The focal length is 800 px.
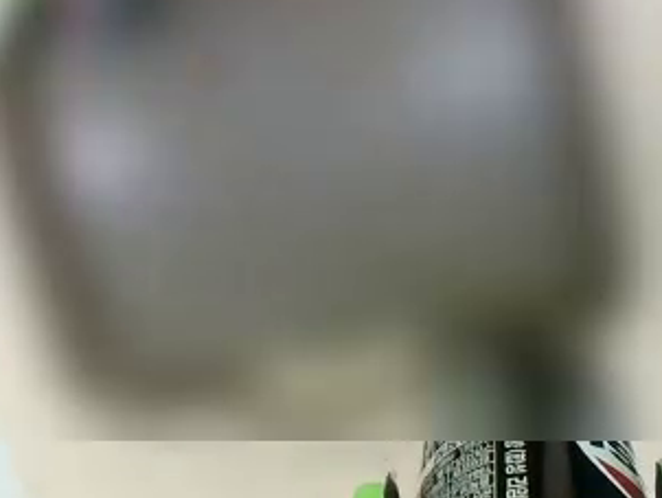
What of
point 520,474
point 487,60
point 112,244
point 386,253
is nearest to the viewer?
point 520,474

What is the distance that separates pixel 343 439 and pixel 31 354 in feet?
0.615

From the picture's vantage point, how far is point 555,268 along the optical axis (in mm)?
346

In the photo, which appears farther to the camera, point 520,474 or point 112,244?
point 112,244

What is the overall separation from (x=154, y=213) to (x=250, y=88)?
81 millimetres

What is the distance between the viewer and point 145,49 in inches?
14.43

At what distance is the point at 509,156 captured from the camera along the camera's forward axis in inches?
13.30

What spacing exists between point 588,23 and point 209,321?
0.230 metres

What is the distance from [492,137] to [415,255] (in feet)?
0.212

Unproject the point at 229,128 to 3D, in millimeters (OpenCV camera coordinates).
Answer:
(-48, -56, 367)

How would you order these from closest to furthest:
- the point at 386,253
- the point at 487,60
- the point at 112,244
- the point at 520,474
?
the point at 520,474 → the point at 487,60 → the point at 386,253 → the point at 112,244

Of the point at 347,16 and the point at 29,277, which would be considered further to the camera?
the point at 29,277

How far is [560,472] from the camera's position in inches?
5.42

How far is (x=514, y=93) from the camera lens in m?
0.330

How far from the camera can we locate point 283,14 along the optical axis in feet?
1.134

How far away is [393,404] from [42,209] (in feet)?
0.681

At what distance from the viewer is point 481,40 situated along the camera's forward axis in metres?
0.327

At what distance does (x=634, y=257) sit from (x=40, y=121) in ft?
0.982

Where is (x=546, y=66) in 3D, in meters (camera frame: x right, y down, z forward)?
(0.090, -0.078, 0.324)

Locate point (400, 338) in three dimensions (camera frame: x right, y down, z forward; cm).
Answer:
(3.2, 4.2, 37.2)

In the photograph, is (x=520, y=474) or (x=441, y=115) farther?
(x=441, y=115)

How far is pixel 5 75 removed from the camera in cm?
38.9

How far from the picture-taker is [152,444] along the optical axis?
1.418ft
